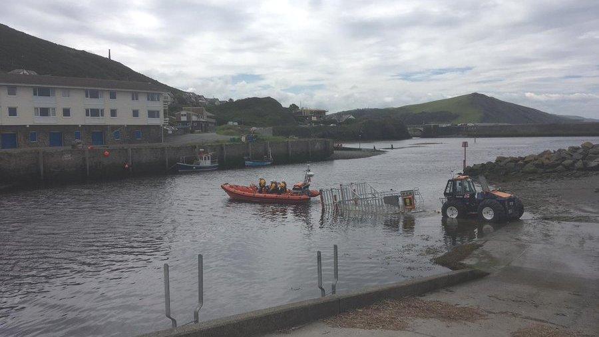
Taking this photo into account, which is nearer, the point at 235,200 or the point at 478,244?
the point at 478,244

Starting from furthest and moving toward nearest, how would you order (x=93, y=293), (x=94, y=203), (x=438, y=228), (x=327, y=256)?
(x=94, y=203), (x=438, y=228), (x=327, y=256), (x=93, y=293)

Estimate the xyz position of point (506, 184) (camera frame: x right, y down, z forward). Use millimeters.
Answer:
(16193, 1226, 36625)

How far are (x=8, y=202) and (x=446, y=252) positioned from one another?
3097cm

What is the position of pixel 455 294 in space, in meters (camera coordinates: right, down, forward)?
(3.70, 2.99, 11.09)

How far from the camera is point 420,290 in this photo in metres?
11.0

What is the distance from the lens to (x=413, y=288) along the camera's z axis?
10766mm

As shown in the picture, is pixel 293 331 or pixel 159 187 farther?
pixel 159 187

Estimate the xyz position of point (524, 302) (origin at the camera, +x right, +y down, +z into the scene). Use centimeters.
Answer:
(505, 301, 1048)

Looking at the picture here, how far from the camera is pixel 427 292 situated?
1115 centimetres

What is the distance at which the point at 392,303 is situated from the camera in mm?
10086

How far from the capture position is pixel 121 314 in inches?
519

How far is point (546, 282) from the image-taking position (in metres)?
12.1

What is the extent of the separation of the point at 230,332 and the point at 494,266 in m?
8.96

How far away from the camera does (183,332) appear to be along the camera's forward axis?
785 cm

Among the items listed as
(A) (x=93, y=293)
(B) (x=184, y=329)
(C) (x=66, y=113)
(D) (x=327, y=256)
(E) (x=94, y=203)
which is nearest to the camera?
(B) (x=184, y=329)

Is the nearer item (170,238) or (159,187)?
(170,238)

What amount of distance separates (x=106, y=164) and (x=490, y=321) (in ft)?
153

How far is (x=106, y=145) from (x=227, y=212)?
1416 inches

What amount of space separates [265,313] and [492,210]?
16027 millimetres

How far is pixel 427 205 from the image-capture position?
96.0 feet

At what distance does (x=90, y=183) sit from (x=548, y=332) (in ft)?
146

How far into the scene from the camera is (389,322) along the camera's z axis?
888cm
